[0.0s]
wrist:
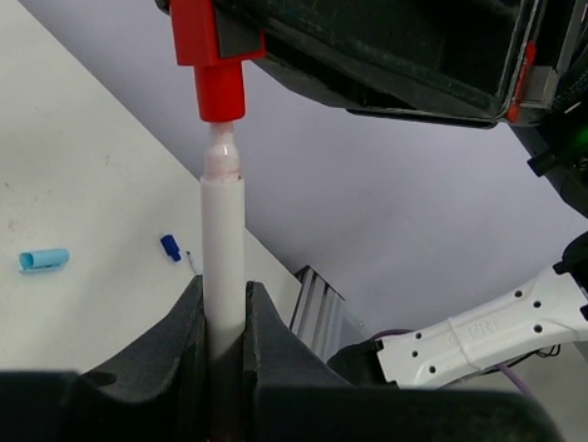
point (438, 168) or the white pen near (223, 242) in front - the white pen near (223, 242)
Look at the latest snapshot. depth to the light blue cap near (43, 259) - 0.431 m
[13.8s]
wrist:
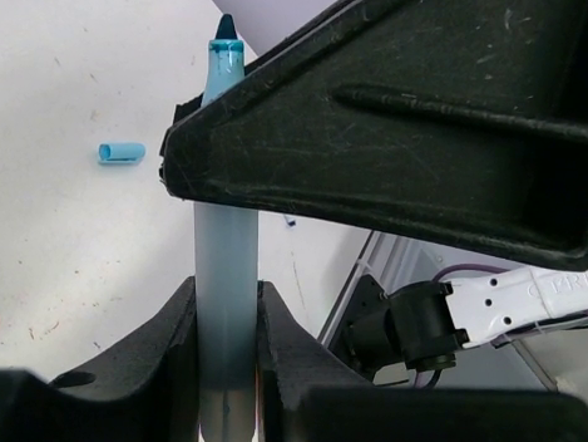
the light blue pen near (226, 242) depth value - 0.103 m
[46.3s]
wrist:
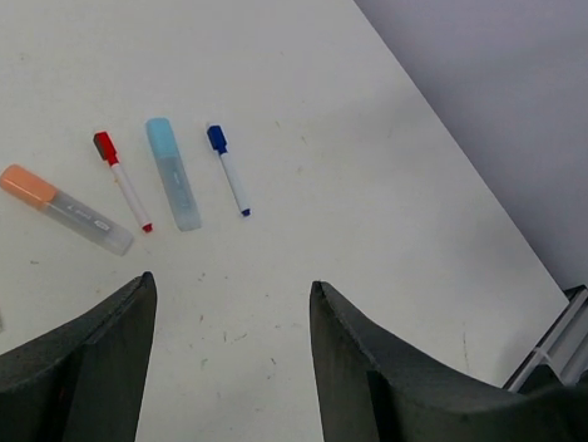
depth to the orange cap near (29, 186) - 0.391 m
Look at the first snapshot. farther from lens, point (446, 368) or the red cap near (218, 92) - point (446, 368)
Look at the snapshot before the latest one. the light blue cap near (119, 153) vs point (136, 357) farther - the light blue cap near (119, 153)
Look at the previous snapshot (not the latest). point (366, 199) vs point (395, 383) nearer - point (366, 199)
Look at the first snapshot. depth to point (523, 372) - 0.940 m
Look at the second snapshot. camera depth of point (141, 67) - 0.537 m
